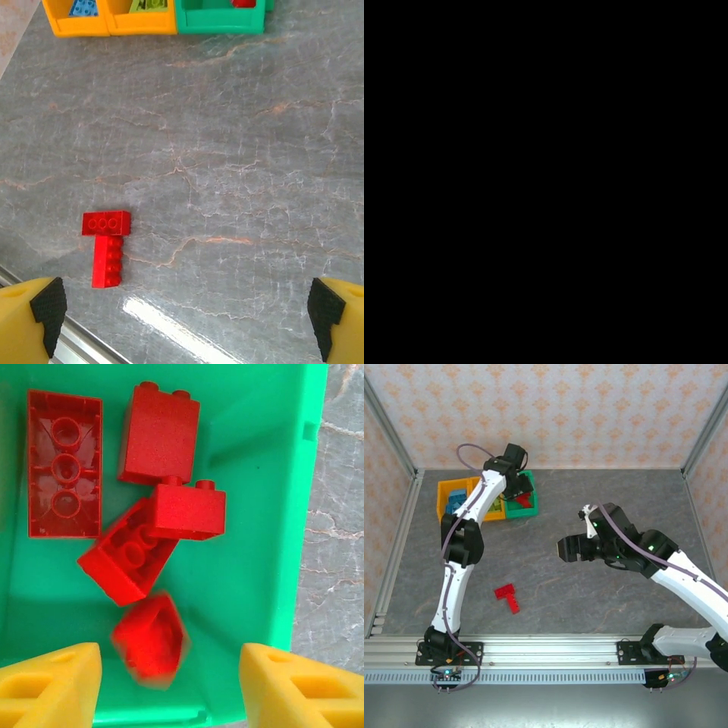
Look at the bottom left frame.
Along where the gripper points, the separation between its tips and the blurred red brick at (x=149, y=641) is 2.8 centimetres.
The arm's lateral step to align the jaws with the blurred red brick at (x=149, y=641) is 0.9 centimetres to the left.
